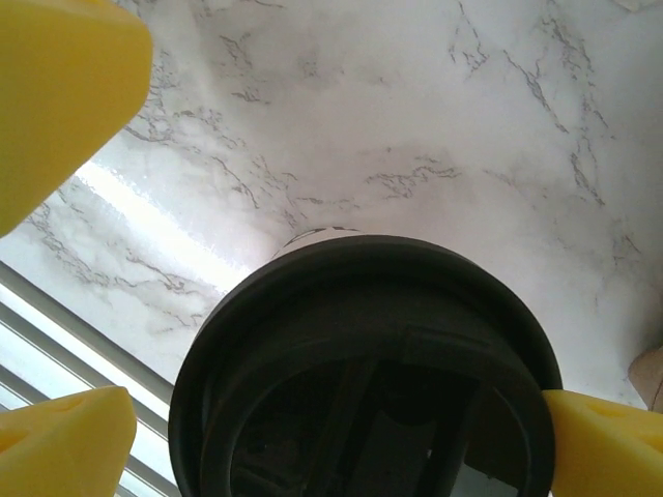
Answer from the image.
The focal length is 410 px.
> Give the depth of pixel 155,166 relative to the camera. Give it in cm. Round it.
19 centimeters
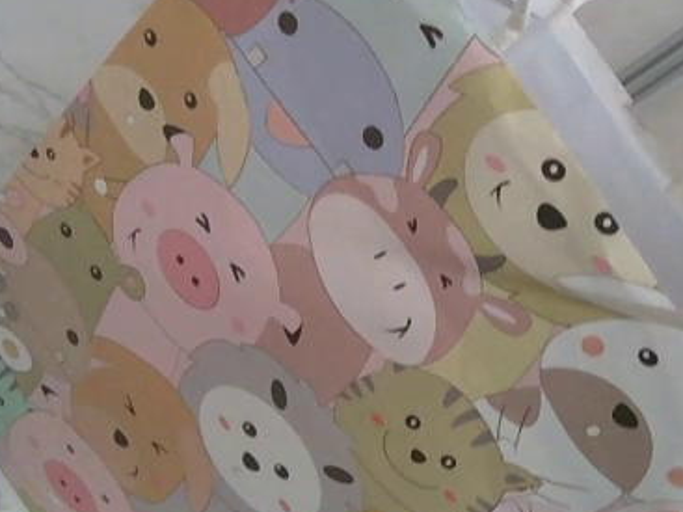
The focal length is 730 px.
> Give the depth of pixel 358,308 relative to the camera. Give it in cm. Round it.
20 centimeters
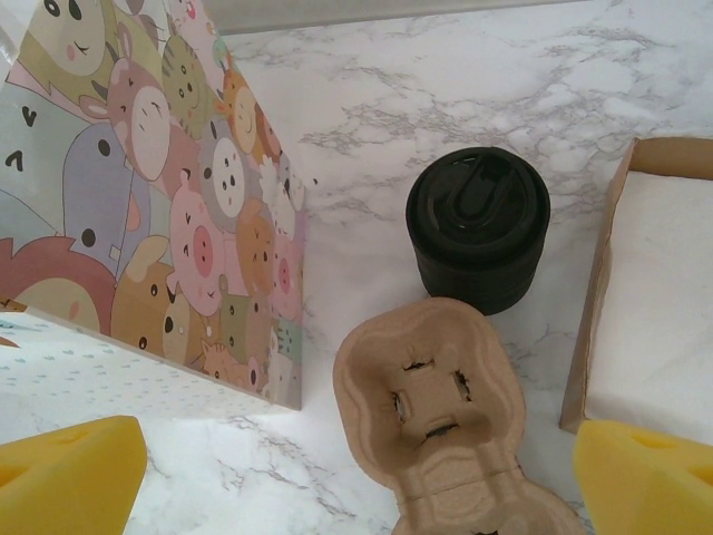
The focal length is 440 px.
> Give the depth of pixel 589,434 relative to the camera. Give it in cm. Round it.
9 centimeters
